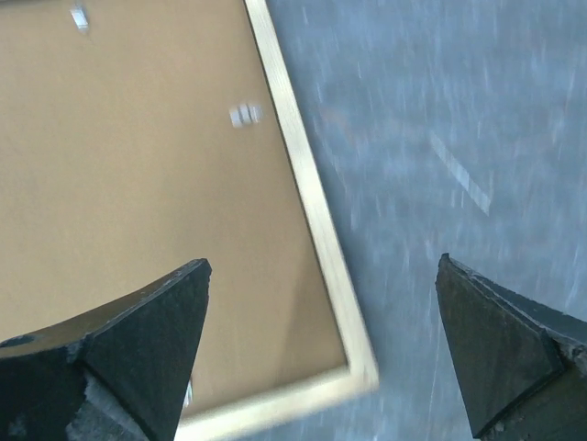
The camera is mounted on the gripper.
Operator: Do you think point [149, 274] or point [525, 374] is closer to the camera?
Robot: point [525, 374]
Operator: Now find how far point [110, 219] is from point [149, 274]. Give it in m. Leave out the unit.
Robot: 0.046
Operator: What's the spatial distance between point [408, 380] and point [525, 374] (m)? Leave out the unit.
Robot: 0.192
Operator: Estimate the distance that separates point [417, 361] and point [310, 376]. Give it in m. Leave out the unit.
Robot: 0.072
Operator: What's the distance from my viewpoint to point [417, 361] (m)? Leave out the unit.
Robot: 0.257
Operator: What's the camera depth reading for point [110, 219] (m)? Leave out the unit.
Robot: 0.275
